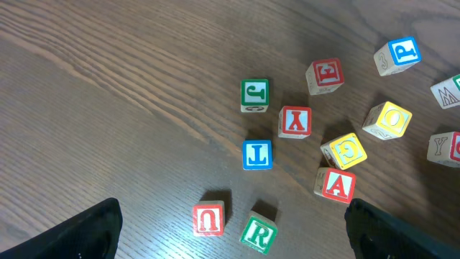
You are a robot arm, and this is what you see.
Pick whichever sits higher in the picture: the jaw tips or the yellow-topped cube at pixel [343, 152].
the yellow-topped cube at pixel [343, 152]

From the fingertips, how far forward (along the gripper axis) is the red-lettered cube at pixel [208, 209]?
~10.5 centimetres

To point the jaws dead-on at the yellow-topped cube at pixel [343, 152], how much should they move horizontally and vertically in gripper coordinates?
right: 11.6 centimetres / down: 5.3 centimetres

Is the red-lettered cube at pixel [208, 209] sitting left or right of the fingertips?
left

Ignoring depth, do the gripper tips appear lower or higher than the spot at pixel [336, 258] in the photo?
higher

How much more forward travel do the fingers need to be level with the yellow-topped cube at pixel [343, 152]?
~13.4 centimetres

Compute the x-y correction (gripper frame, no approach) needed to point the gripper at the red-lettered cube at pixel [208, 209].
left: 2.3 centimetres / down: 10.4 centimetres

